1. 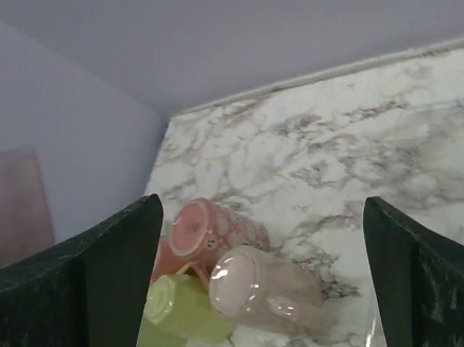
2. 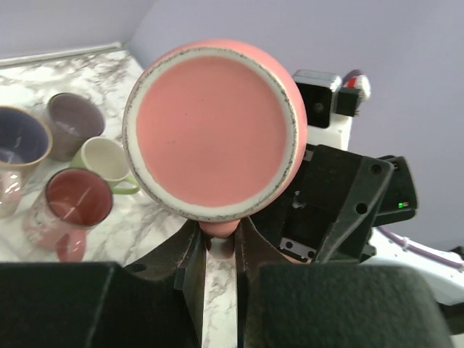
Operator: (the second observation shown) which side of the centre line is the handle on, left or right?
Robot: Left.
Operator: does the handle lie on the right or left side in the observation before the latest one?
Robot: Right.
